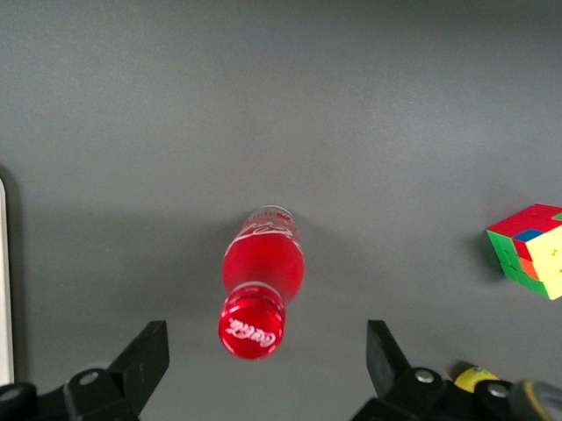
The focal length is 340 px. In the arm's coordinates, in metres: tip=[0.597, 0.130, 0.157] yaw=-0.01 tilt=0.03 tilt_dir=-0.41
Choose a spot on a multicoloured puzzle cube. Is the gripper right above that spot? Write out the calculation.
Multicoloured puzzle cube: at (529, 250)
Going straight down, the gripper lands at: (263, 327)
Offset right in the picture ≈ 0.216 m
Offset up in the picture ≈ -0.001 m
Picture right, in the arm's axes = (cos(yaw), sin(yaw)) = (cos(-0.01), sin(-0.01)) = (1.000, -0.010)
Picture up, in the arm's axes = (-sin(yaw), cos(yaw)) = (0.010, 1.000)
Move = offset right × picture right + offset up × picture up = 0.216 × (1.000, -0.010) + (-0.001) × (0.010, 1.000) = (0.216, -0.003) m
Target = tip + move = (0.597, 0.130) + (0.216, -0.003) = (0.813, 0.127) m
Distance to move = √(0.216² + (-0.003)²) = 0.216 m
Lined up (within 0.02 m)? 0.216 ≥ 0.02, so no
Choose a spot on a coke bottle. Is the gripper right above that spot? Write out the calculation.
Coke bottle: at (261, 281)
Going straight down, the gripper lands at: (263, 327)
Offset right in the picture ≈ 0.000 m
Offset up in the picture ≈ 0.019 m
Picture right, in the arm's axes = (cos(yaw), sin(yaw)) = (cos(-0.01), sin(-0.01)) = (1.000, -0.010)
Picture up, in the arm's axes = (-sin(yaw), cos(yaw)) = (0.010, 1.000)
Move = offset right × picture right + offset up × picture up = 0.000 × (1.000, -0.010) + 0.019 × (0.010, 1.000) = (0.000, 0.019) m
Target = tip + move = (0.597, 0.130) + (0.000, 0.019) = (0.597, 0.149) m
Distance to move = √(0.000² + 0.019²) = 0.019 m
Lined up (within 0.02 m)? 0.019 < 0.02, so yes
